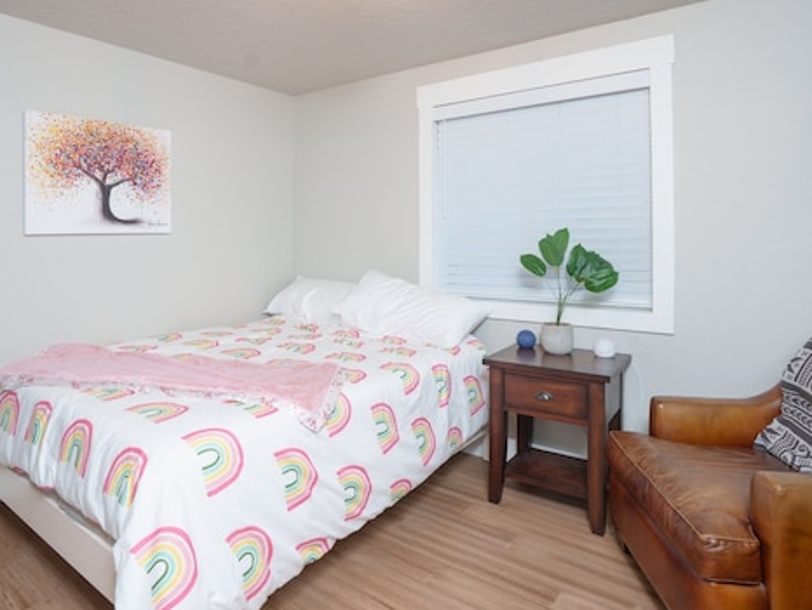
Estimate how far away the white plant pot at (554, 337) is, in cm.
263.7
